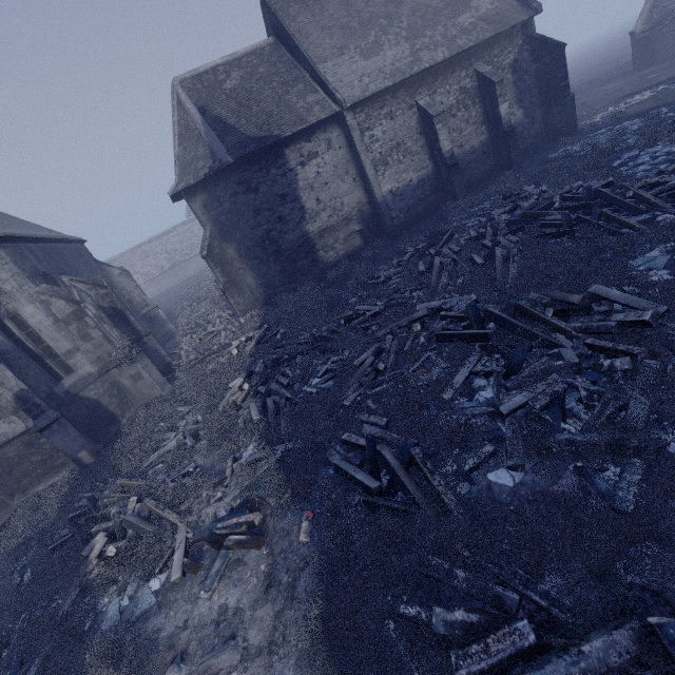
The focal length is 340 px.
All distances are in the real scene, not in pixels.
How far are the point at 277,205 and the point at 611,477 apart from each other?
653 inches

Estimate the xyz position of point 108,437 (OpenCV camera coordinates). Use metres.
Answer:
(-8.45, 3.67, 12.43)

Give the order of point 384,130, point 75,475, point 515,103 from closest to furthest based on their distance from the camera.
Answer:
1. point 75,475
2. point 384,130
3. point 515,103

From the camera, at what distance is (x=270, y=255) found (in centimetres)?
1788

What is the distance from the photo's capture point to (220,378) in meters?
12.7

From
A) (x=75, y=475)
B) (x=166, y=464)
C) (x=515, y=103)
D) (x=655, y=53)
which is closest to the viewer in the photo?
(x=166, y=464)

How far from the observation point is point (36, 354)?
11539 mm

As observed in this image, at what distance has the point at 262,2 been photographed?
17.4 m

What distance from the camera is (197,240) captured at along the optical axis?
209 feet

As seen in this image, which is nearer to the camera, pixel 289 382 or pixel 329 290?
pixel 289 382

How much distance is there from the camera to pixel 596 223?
30.8ft

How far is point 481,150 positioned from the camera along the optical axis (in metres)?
20.1

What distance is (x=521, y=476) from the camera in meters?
4.91

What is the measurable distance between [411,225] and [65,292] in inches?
653

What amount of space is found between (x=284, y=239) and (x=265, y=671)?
16320 mm

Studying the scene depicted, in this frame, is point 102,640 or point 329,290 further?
point 329,290

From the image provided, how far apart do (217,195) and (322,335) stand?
10.5 meters

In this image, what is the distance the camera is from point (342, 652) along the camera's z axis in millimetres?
3822

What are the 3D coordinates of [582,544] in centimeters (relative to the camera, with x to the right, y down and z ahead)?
(262, 222, 361)

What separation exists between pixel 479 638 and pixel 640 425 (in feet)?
11.4

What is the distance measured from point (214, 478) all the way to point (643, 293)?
9.71 m

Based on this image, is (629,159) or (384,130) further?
(384,130)

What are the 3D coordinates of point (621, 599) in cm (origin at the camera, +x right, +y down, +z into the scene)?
(276, 254, 327)
